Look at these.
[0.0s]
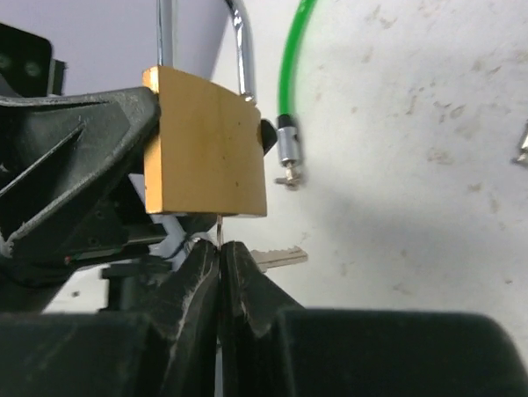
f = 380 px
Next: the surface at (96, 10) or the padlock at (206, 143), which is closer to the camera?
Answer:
the padlock at (206, 143)
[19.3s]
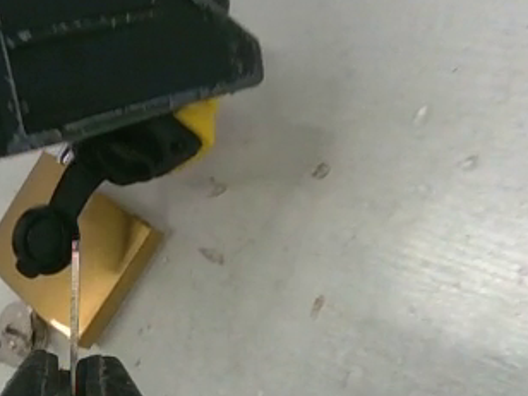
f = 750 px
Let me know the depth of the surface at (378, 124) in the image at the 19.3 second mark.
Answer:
24.2 centimeters
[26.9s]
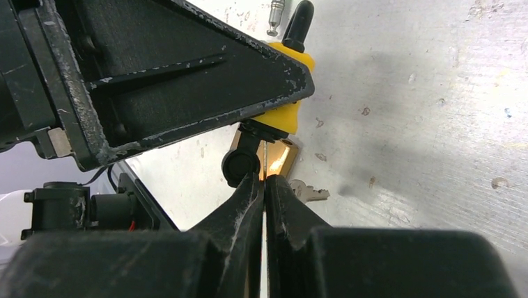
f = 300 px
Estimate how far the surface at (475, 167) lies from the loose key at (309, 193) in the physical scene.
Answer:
9.2 centimeters
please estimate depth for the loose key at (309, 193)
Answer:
19.4 centimeters
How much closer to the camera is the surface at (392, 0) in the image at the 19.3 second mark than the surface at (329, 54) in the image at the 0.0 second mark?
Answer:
14.7 centimeters
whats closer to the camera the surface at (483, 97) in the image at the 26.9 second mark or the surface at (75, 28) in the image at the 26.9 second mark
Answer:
the surface at (75, 28) in the image at the 26.9 second mark
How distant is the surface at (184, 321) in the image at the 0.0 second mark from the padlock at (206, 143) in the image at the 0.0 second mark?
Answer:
8.2 centimeters
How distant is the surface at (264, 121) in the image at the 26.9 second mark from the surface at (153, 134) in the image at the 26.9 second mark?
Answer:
4.3 centimeters
